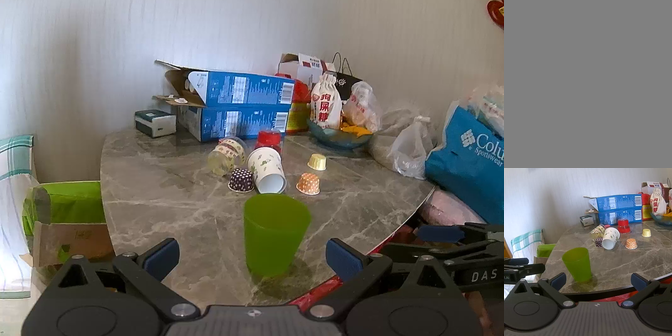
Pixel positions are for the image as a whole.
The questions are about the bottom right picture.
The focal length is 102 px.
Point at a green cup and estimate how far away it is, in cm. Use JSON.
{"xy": [577, 264], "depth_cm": 24.8}
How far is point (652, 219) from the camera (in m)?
0.69
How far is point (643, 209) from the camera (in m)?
0.65
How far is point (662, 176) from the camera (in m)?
0.71
